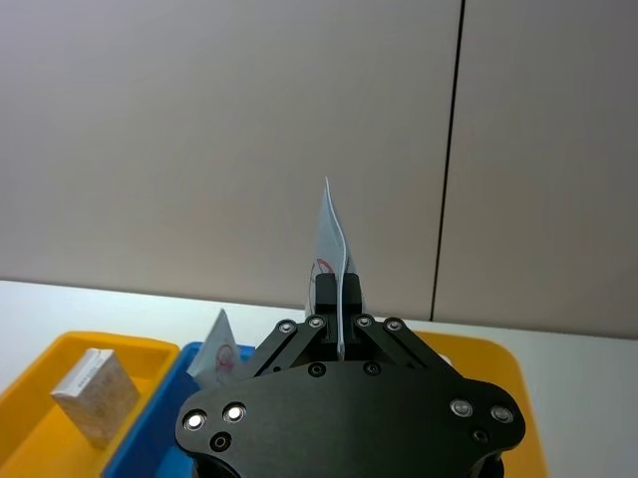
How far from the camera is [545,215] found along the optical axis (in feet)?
1.559

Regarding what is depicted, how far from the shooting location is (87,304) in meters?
0.684

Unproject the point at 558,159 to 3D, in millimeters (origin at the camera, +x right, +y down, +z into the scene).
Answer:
(264, -86, 432)

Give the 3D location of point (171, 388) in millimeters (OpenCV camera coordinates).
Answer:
(-172, 176, 452)

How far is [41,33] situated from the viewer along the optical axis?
46.5cm

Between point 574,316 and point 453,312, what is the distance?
0.163m

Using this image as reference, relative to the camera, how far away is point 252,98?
1.495 feet

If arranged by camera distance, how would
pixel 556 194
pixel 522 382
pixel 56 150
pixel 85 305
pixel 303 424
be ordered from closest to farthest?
pixel 303 424 → pixel 522 382 → pixel 556 194 → pixel 56 150 → pixel 85 305

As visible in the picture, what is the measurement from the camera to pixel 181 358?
478mm

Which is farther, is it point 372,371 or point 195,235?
point 195,235

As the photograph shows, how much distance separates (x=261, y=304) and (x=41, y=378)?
1.024 ft

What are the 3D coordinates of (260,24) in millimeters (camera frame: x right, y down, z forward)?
(-64, -227, 414)

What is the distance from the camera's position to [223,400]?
11.3 cm

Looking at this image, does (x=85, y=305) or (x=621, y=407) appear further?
(x=85, y=305)

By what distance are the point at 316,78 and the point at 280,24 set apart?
6.5 centimetres

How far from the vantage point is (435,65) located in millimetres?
397

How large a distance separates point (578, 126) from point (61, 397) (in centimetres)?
60.5

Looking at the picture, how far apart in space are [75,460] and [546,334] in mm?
633

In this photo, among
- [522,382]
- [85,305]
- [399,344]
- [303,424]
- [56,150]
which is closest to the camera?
[303,424]

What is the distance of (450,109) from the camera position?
42.2 cm

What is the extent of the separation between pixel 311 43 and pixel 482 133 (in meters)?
0.210

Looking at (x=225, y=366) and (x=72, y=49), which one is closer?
(x=225, y=366)

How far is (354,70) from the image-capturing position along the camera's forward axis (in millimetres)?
414
